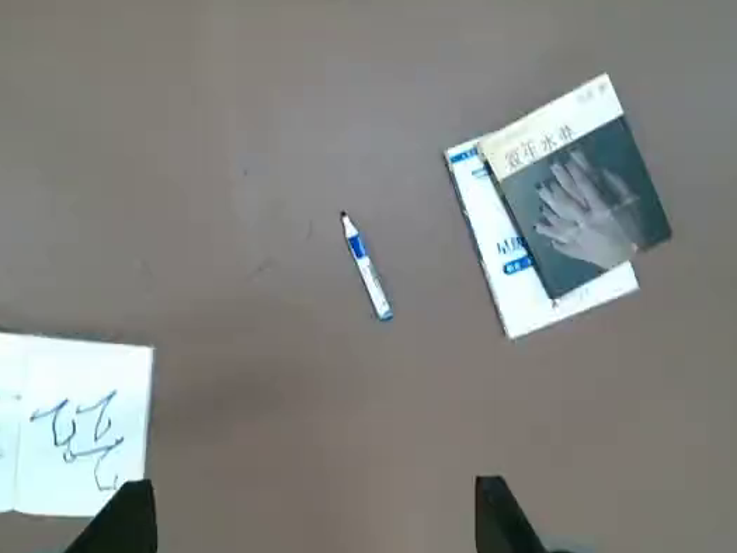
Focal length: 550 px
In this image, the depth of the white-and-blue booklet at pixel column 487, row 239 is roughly 65 cm.
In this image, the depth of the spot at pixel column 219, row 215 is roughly 62 cm.
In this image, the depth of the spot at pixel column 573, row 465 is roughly 70 cm.
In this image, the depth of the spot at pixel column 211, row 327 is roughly 63 cm.
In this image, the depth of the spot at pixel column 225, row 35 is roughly 60 cm.
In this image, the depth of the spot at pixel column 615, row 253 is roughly 65 cm.
